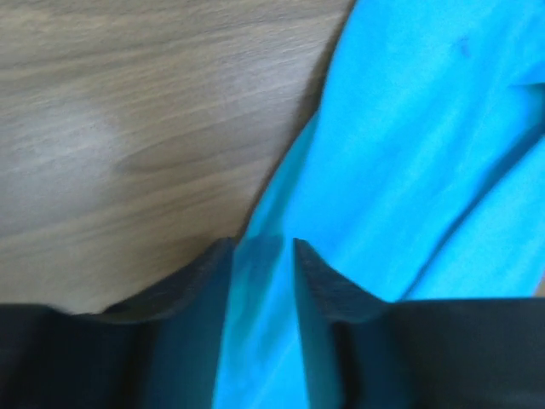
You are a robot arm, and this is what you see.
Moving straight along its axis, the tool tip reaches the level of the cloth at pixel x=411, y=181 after 0.04 metres.
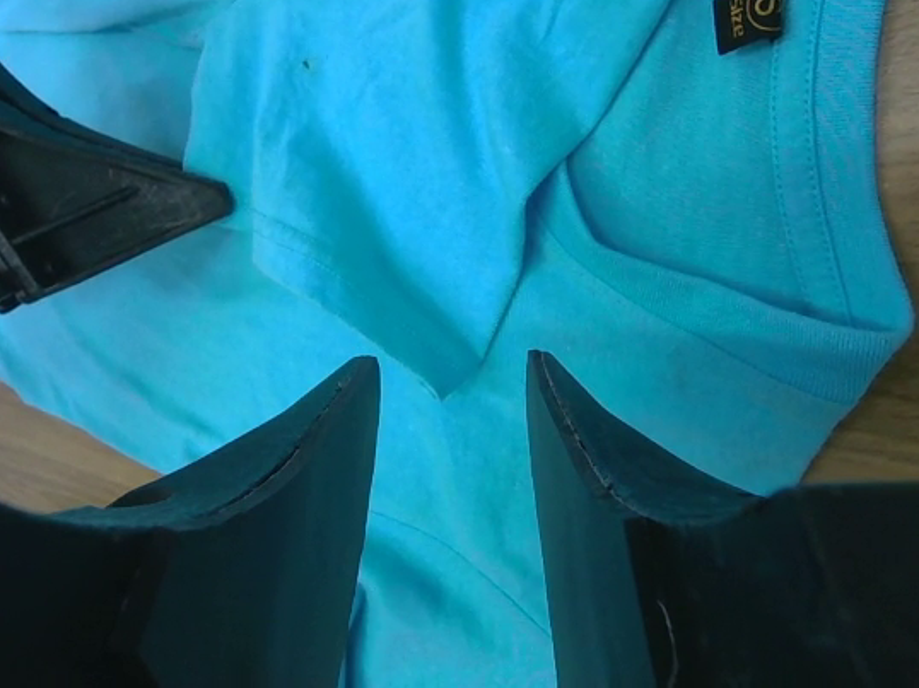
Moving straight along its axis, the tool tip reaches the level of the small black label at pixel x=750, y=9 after 0.07 metres.
